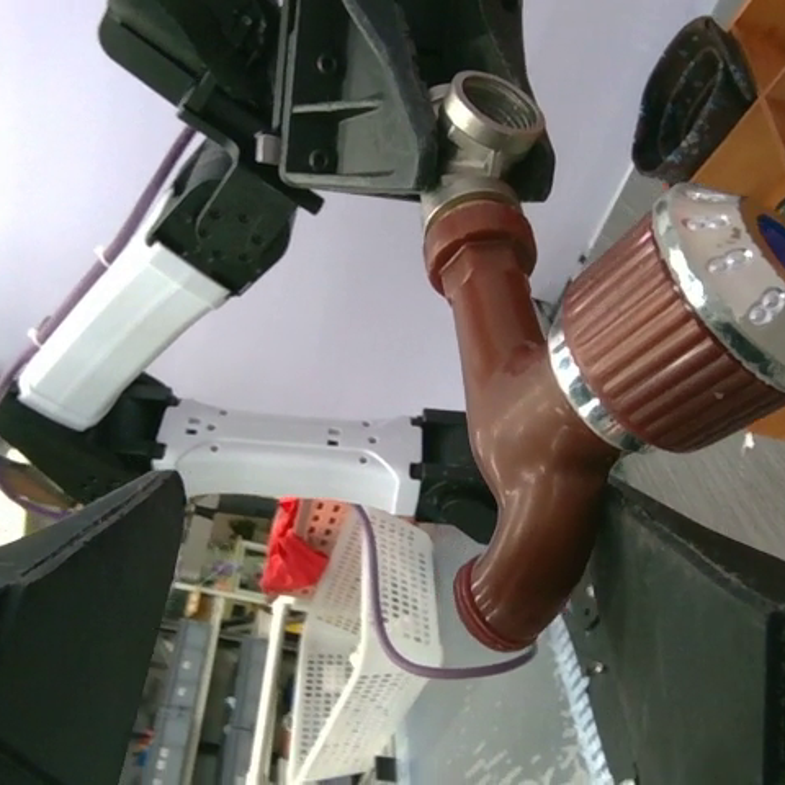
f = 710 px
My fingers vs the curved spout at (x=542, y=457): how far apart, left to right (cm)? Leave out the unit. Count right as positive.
2.9
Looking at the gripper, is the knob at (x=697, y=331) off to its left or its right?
right
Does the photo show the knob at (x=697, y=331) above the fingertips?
yes
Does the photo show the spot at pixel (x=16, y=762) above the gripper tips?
no
